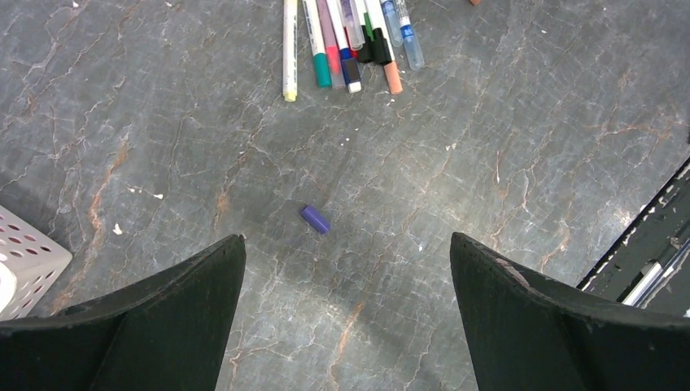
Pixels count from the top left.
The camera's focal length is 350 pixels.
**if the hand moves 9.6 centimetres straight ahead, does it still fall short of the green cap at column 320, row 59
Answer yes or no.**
yes

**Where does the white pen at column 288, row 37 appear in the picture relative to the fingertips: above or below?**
above

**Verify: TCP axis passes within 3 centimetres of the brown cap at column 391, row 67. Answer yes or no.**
no

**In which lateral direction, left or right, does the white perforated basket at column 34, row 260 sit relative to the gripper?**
left

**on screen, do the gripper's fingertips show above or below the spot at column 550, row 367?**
above

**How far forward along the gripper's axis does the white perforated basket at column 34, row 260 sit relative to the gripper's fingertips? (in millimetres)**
54 millimetres

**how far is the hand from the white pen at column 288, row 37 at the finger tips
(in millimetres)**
253 millimetres

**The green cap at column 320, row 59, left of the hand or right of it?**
left

